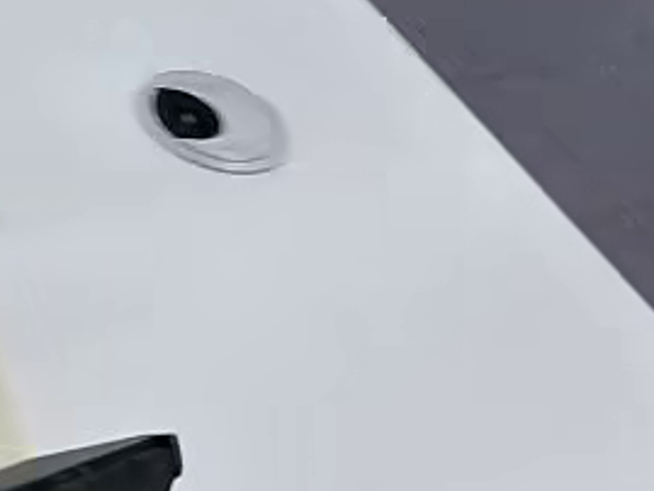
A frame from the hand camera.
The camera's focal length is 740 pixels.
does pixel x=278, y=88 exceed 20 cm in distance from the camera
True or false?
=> true
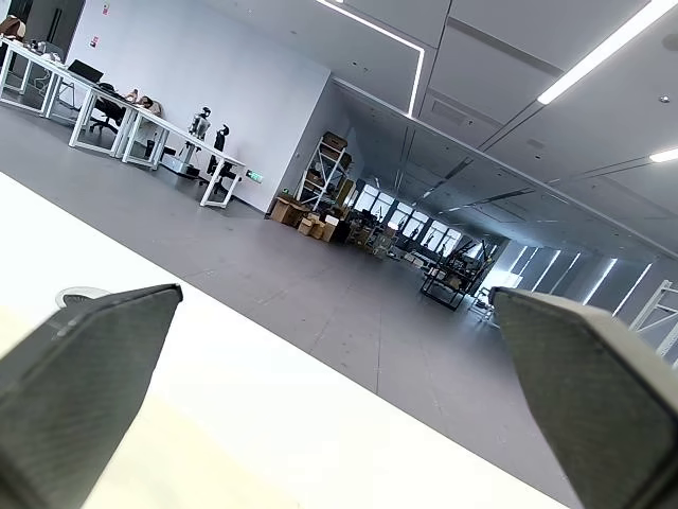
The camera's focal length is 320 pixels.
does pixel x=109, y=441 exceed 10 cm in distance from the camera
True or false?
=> false
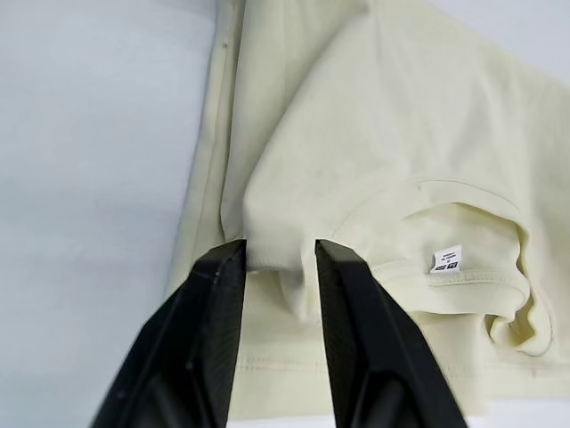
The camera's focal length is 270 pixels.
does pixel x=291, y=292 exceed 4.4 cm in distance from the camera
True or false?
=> true
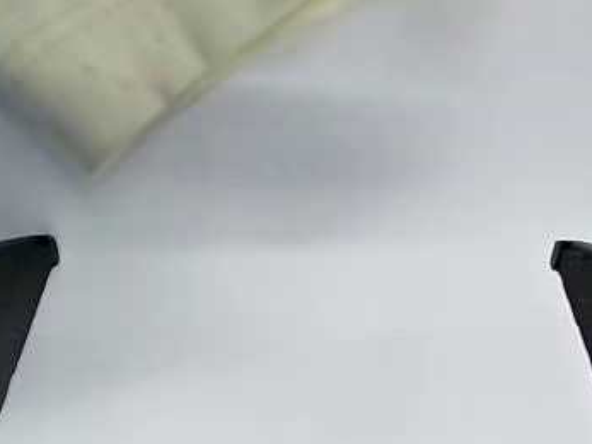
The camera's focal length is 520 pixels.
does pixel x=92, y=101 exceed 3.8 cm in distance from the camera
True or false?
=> true
